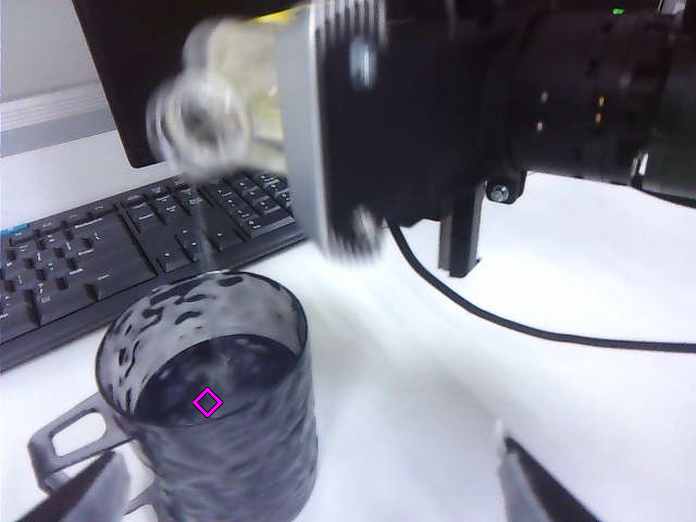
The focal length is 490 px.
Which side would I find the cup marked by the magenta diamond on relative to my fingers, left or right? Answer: left
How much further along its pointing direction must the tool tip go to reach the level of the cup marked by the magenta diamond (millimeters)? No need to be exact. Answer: 108 mm
